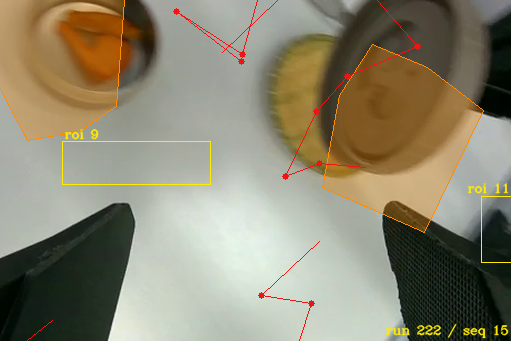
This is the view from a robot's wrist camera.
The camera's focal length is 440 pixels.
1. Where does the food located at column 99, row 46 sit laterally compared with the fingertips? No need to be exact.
14cm to the left
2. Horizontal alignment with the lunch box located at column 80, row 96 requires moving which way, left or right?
left
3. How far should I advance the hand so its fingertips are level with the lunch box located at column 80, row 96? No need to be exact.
approx. 19cm
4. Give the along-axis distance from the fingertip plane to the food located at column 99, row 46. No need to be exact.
approx. 25cm
